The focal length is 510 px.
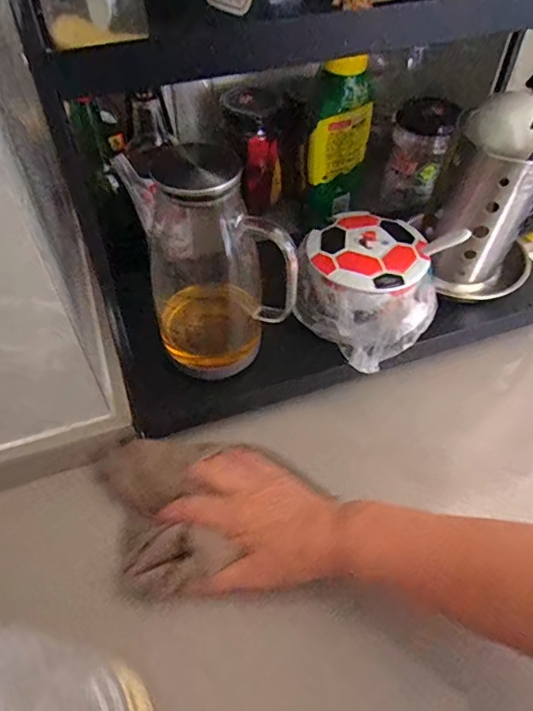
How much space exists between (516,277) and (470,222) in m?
0.124

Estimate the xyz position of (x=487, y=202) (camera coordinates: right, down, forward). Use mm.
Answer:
(216, -150, 498)

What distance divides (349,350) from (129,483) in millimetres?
249

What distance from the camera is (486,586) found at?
336 mm

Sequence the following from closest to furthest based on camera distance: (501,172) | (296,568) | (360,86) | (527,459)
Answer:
(296,568)
(501,172)
(360,86)
(527,459)

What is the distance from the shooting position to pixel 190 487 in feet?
1.465

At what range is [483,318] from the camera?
603mm

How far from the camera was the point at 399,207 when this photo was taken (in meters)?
0.749

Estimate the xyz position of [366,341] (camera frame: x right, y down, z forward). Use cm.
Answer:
(9.9, -1.4, 50.2)

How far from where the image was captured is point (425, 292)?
1.616 ft

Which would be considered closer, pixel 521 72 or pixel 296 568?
pixel 296 568

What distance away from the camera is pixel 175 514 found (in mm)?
429

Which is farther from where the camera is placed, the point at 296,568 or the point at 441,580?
the point at 296,568

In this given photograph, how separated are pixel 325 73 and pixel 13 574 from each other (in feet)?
2.074

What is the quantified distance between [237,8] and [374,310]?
271 millimetres

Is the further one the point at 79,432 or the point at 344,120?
the point at 344,120

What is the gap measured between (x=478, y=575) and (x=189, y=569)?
0.712ft

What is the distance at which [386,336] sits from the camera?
0.489 meters

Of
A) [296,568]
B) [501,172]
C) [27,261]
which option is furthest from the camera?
[501,172]

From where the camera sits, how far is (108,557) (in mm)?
485

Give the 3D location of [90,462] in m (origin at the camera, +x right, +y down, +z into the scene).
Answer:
(-0.168, 0.102, 0.486)

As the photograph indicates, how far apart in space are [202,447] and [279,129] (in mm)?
434

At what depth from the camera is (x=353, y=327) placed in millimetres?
504
